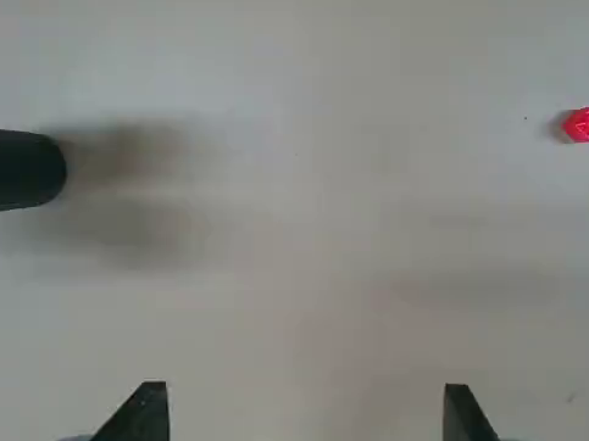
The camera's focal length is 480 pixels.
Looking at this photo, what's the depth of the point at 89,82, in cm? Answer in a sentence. The depth is 64.0 cm.
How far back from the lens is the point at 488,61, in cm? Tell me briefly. Roughly 59.3 cm from the viewpoint.
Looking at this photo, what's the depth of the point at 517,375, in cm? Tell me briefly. Roughly 63.6 cm from the viewpoint.
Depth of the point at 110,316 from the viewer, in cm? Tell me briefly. Roughly 67.6 cm.
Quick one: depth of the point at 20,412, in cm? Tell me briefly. Depth: 70.5 cm.
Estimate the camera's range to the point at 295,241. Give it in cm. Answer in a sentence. The point at 295,241 sits about 64.1 cm away.
